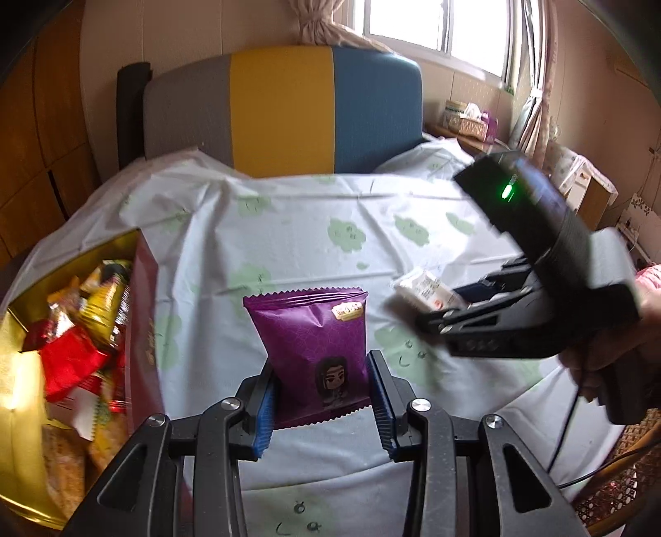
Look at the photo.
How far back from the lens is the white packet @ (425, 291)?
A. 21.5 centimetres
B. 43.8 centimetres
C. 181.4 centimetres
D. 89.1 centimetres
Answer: A.
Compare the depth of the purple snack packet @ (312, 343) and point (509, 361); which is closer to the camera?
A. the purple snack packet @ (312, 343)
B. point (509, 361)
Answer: A.
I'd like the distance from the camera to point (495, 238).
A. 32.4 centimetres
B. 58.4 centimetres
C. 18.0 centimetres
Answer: A.
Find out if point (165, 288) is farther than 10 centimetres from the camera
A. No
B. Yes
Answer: B.
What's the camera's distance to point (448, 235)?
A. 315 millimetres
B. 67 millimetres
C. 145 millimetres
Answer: A.
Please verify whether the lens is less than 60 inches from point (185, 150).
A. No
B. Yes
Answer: B.
